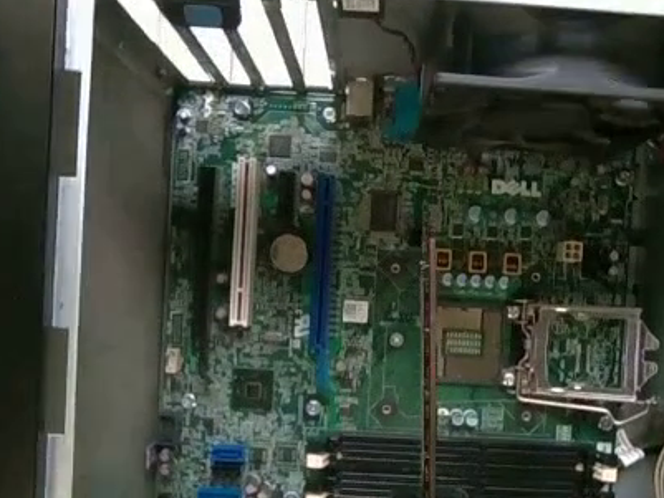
When you look at this photo, can you tell me which of the two, pixel [105, 166] or pixel [264, 80], is positioned farther away from the camera that took it?
A) pixel [105, 166] B) pixel [264, 80]
B) pixel [264, 80]
Is the motherboard at [370, 383] less than 80 cm out from the lens?
A) No B) Yes
B) Yes
Which of pixel [615, 78] or pixel [517, 230] is the shorter distance from the camera?
A) pixel [615, 78] B) pixel [517, 230]
A) pixel [615, 78]
